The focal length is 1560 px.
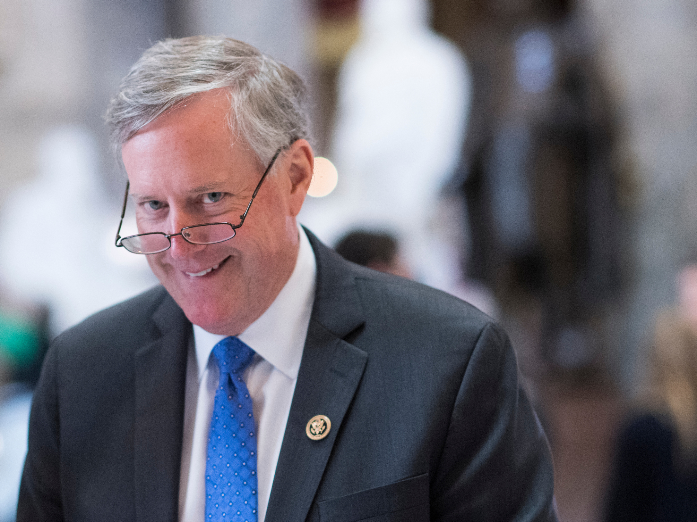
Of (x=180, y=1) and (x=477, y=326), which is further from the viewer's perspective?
(x=180, y=1)

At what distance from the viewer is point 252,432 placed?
9.40 ft

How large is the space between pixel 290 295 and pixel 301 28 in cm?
850

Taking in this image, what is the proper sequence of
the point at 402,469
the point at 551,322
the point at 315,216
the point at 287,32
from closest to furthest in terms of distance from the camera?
1. the point at 402,469
2. the point at 315,216
3. the point at 287,32
4. the point at 551,322

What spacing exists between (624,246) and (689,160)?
156 centimetres

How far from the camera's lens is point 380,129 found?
10477mm

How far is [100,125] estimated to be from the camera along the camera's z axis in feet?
43.0

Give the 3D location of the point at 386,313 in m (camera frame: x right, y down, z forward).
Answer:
(0.07, 0.10, 2.96)

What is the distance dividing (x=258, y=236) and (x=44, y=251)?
863cm

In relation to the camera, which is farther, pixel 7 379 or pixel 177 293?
pixel 7 379

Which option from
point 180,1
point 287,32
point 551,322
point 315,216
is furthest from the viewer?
point 551,322

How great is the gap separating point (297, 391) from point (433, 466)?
29 centimetres

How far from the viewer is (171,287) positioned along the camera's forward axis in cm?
281

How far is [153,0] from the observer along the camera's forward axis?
14355 mm

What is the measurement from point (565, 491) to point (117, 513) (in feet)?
29.7

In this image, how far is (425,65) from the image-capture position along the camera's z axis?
11211mm

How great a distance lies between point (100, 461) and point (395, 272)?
242cm

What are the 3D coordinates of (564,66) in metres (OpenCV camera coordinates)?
(2.21, -1.99, 15.93)

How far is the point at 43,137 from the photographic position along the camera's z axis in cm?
1229

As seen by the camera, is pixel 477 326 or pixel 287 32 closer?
pixel 477 326

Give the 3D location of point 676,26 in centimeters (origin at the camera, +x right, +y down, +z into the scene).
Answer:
(286, -204, 1358)

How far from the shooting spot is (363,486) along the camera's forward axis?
2644 millimetres

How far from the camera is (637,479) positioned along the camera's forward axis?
602cm
